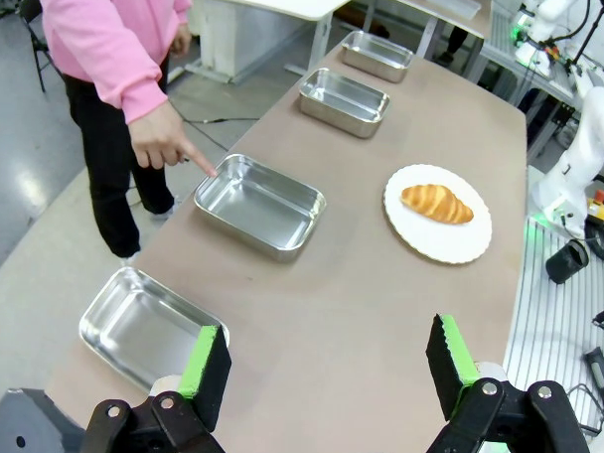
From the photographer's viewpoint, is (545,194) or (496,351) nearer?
(496,351)

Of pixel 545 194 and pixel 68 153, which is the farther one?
pixel 68 153

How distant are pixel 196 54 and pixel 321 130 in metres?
2.156

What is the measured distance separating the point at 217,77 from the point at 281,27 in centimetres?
66.1

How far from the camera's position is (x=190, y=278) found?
1.691 ft

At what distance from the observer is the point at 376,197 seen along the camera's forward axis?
25.64 inches

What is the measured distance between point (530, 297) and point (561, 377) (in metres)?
0.217

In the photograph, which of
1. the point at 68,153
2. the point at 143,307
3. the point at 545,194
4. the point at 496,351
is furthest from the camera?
the point at 68,153

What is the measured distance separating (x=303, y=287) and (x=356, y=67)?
0.644 m

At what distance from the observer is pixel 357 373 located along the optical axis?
18.55 inches

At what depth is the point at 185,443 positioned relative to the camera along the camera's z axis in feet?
0.253

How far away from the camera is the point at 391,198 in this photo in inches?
25.20

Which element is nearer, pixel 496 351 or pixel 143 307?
pixel 143 307

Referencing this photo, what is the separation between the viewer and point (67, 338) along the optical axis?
1.244 metres

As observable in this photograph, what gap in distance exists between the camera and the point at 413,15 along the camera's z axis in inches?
119.11

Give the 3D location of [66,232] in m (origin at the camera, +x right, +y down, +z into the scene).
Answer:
(-1.148, 0.025, 1.494)

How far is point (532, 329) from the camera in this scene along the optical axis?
27.62 inches

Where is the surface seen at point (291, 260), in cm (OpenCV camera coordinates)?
(-1.6, 5.2, 54.5)

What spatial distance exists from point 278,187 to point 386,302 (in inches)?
10.12

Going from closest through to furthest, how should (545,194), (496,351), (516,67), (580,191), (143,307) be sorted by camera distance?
(143,307) → (496,351) → (580,191) → (545,194) → (516,67)

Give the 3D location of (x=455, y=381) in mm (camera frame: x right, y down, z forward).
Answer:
(48, 48, 98)

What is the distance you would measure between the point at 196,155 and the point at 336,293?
0.308 m

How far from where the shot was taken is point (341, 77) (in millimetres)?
777
